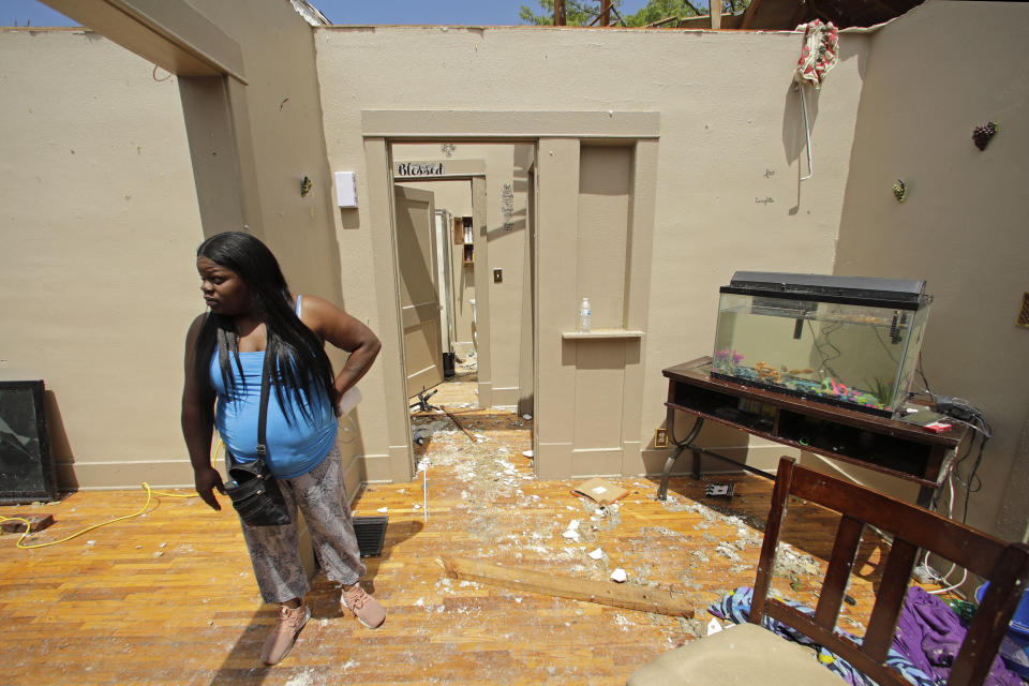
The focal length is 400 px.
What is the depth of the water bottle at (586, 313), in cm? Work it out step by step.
Edges: (585, 297), (584, 334)
Real span ≈ 28.2 cm
Apparent span = sqrt((585 - 584)^2 + (334 - 297)^2) = 37 px
Depth = focal length * real span / apparent span = 400 * 28.2 / 37 = 304.9 cm
